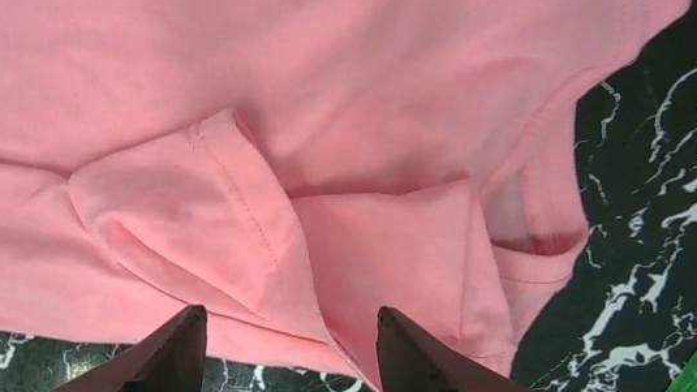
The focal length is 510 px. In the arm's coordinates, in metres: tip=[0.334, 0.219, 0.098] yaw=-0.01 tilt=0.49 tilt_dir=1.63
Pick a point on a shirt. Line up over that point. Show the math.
Shirt: at (263, 90)
Going straight down, the gripper lands at: (296, 239)
Offset right in the image ~ -0.013 m
Offset up in the image ~ 0.058 m
Image right, in the arm's axes = (cos(yaw), sin(yaw)) = (cos(-0.01), sin(-0.01)) = (1.000, -0.010)
Image up, in the arm's axes = (-sin(yaw), cos(yaw)) = (0.010, 1.000)
Move = offset right * image right + offset up * image up = -0.013 * (1.000, -0.010) + 0.058 * (0.010, 1.000) = (-0.012, 0.058) m
Goal = tip + move = (0.334, 0.219) + (-0.012, 0.058) = (0.322, 0.277) m
Length of the move = sqrt((-0.012)**2 + 0.058**2) = 0.059 m
Lined up before moving (within 0.02 m)? 0.059 >= 0.02, so no
